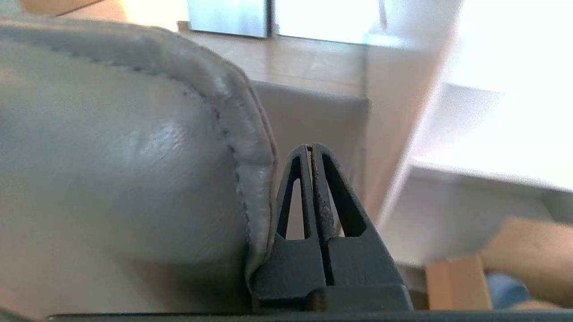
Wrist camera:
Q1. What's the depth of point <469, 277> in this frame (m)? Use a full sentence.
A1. From the lens, point <469, 277> is about 0.635 m away.

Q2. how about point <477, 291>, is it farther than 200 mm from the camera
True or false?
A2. true

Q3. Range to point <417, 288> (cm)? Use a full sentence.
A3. The z-distance from the camera to point <417, 288> is 72.4 cm.

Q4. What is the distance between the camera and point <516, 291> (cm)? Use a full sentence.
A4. The distance between the lens and point <516, 291> is 61.8 cm.

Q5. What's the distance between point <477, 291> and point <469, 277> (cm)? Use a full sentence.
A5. A string stretched from point <477, 291> to point <469, 277> would measure 3.6 cm.

